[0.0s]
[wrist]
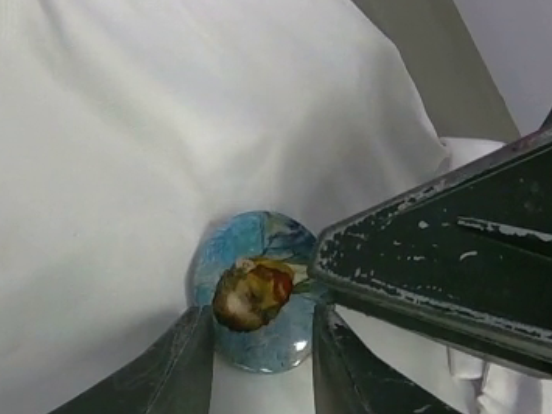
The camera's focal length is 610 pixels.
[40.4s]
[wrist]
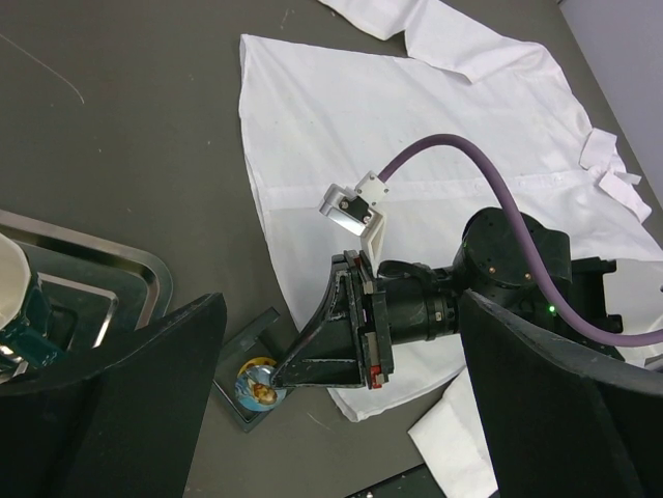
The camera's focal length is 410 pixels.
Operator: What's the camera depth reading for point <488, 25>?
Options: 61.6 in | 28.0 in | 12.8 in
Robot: 28.0 in
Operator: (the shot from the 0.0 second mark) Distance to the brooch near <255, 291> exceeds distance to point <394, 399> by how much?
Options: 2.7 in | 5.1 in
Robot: 2.7 in
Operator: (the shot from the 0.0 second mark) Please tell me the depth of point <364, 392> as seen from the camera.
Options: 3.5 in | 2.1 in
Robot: 3.5 in
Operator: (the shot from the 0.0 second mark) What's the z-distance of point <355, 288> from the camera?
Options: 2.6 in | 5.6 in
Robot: 5.6 in
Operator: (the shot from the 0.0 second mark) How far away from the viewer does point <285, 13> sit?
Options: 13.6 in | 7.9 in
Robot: 7.9 in
